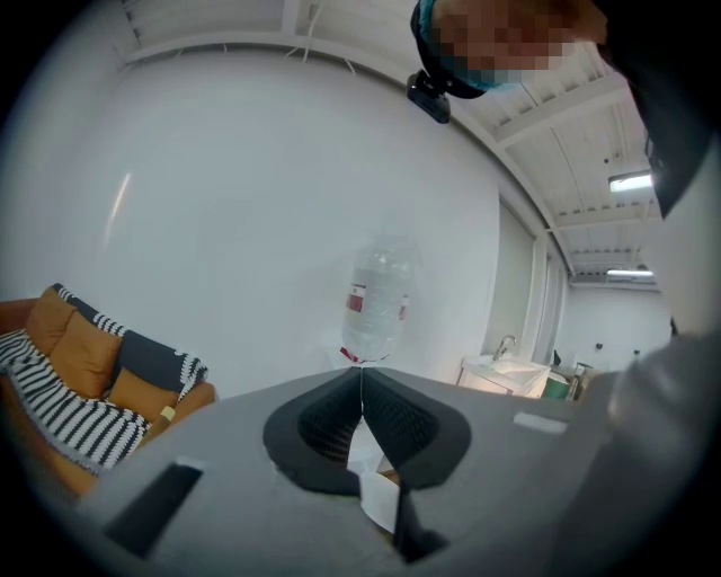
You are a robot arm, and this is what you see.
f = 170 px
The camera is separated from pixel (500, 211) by 154.6 cm.
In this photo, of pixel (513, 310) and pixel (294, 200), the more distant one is pixel (513, 310).
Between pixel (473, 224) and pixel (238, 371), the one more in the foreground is pixel (238, 371).
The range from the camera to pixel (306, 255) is 74.6 cm.
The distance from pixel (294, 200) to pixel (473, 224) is 127.2 cm.
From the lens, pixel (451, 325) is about 107.3 cm away.
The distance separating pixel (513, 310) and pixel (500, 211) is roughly 123.5 cm.
